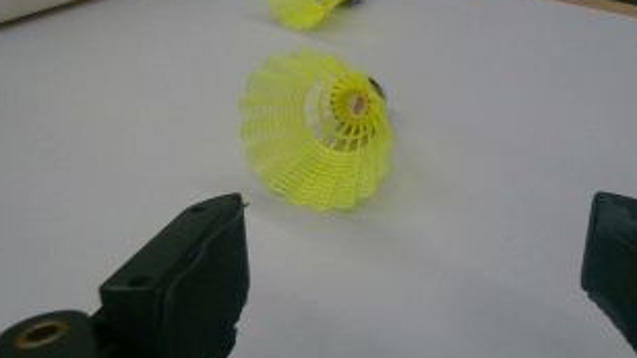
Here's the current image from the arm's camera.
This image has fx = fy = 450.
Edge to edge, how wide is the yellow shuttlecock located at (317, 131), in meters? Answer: 0.063 m
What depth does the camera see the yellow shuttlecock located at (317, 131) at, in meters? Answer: 0.217 m
